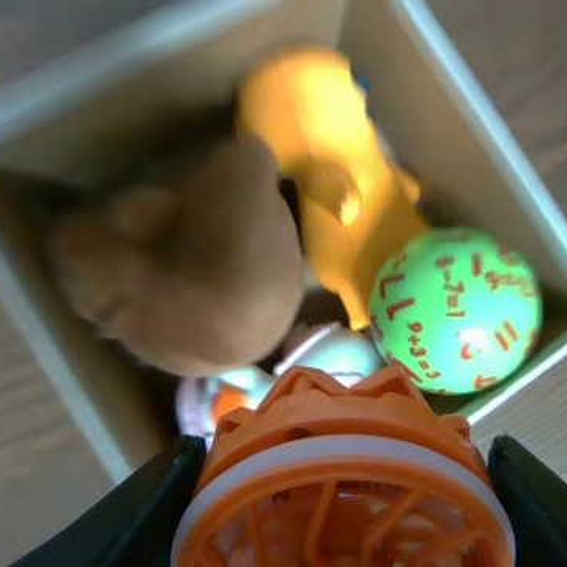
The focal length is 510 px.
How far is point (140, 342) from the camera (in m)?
0.207
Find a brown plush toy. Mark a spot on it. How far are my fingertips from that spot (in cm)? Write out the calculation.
Where the fingertips would meet: pixel (330, 464), depth ≈ 9.5 cm
Brown plush toy: pixel (177, 257), depth ≈ 20.3 cm
Ahead = object depth − fingertip depth = 20.3 − 9.5 = 10.8 cm
Right of the fingertips ≈ -6.2 cm
Down from the fingertips ≈ -4.4 cm
Total distance = √(ahead² + right² + down²) = √(10.8² + (-6.2)² + (-4.4)²) = 13.2 cm
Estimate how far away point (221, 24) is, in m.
0.211
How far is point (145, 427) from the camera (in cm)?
20.2
